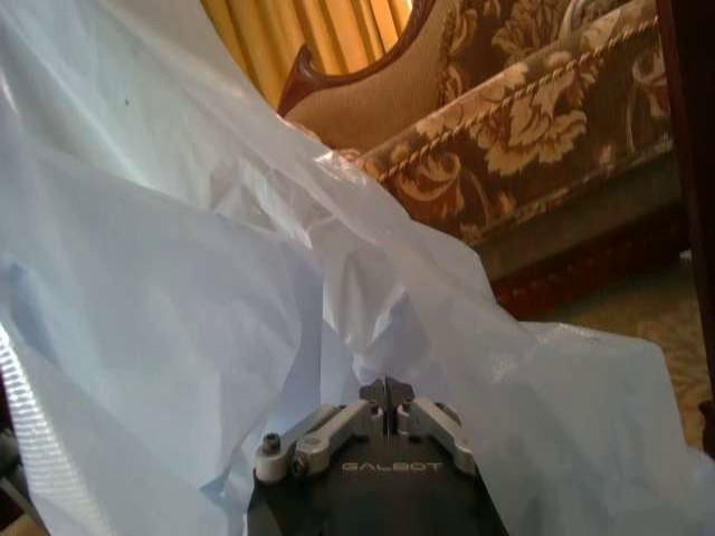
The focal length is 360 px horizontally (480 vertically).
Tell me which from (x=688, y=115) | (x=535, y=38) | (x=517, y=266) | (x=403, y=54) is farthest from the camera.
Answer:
(x=403, y=54)

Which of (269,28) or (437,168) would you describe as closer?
(437,168)

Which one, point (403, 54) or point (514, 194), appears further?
point (403, 54)

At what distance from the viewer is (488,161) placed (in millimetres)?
717

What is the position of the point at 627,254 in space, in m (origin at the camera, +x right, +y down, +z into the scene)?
(0.570, -0.033, 0.771)

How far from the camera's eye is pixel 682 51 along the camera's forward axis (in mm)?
377

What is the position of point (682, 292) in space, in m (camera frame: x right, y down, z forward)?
(0.677, 0.028, 0.758)

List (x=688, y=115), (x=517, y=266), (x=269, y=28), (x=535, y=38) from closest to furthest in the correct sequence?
(x=688, y=115)
(x=517, y=266)
(x=535, y=38)
(x=269, y=28)

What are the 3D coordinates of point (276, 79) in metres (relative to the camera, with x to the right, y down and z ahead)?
(-0.540, -0.931, 2.303)

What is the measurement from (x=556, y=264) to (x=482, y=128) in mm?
294

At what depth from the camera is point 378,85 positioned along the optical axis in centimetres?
159.0

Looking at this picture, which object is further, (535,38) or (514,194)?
(535,38)

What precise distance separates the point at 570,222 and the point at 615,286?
21.7cm

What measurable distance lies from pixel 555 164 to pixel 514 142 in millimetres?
82

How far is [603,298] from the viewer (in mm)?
859

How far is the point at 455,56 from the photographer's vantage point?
49.04 inches

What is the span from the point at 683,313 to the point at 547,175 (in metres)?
0.352

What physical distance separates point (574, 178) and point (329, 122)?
116.5 centimetres

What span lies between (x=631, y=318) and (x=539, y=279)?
0.649ft

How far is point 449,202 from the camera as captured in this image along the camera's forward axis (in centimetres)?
74.5

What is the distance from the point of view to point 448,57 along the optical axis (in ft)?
4.144

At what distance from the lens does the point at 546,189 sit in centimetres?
69.5

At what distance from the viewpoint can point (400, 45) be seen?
1608 mm
